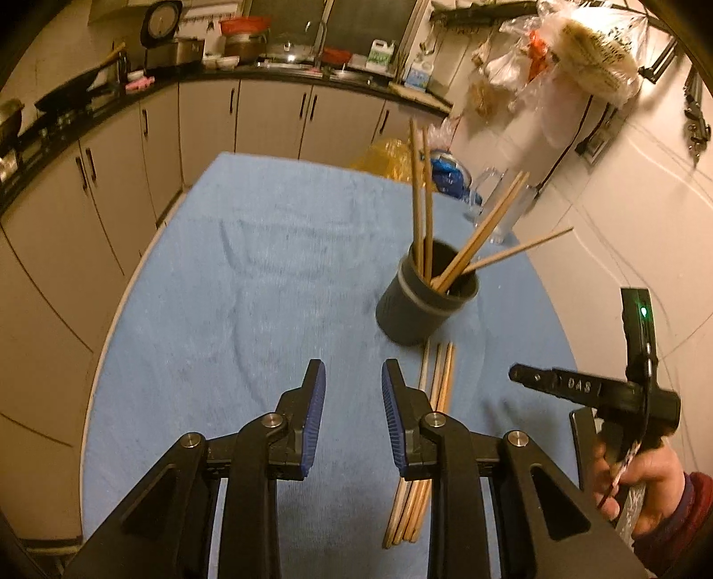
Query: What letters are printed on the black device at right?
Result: DAS
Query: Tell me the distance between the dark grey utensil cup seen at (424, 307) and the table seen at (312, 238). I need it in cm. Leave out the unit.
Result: 20
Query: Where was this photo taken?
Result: It was taken in a kitchen, above a table with a blue top.
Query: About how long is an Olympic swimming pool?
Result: An Olympic swimming pool is 50 metres long.
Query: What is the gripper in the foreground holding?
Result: Nothing, its jaws are empty
